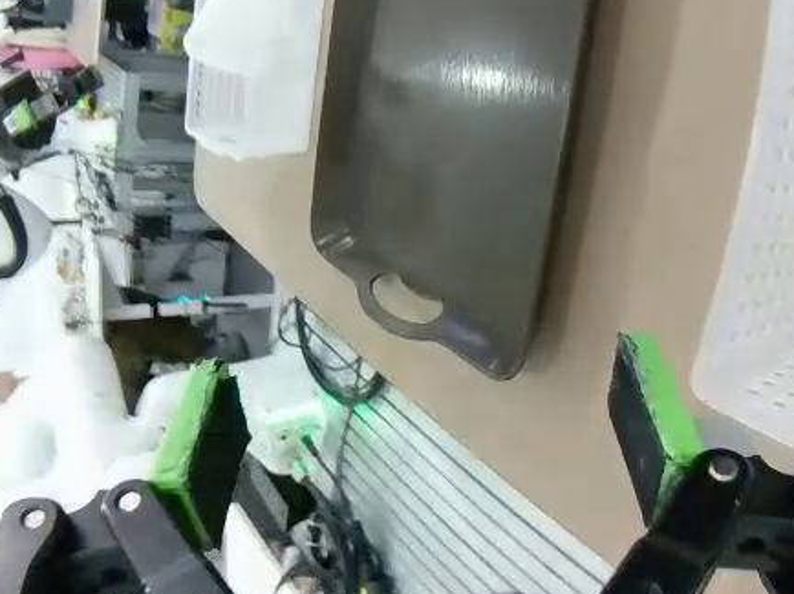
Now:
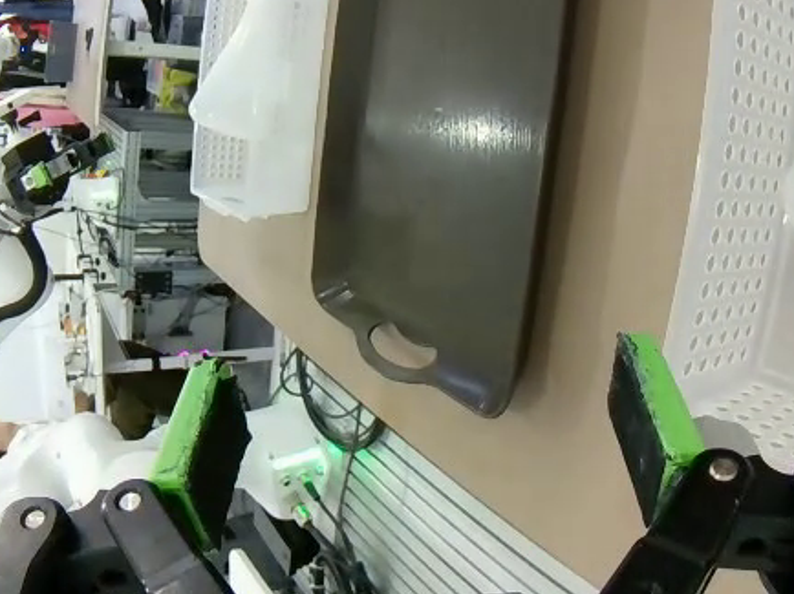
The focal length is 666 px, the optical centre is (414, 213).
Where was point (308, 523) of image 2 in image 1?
[305, 479]
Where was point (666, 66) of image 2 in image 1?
[710, 0]
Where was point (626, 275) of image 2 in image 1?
[658, 229]
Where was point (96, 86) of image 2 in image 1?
[94, 27]
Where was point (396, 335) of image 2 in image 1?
[400, 286]
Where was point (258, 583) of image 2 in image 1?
[254, 538]
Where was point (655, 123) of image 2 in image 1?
[696, 62]
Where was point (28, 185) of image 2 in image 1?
[11, 127]
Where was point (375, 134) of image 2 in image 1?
[382, 72]
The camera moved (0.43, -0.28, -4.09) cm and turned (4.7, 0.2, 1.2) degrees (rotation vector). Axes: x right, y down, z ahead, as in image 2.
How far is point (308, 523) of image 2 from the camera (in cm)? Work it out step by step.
In image 1: (305, 479)
Lens distortion: too large to triangulate
Depth by eye ≈ 94.7 cm
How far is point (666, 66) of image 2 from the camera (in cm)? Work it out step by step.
In image 1: (710, 0)
Lens distortion: too large to triangulate
Depth by eye ≈ 35.0 cm
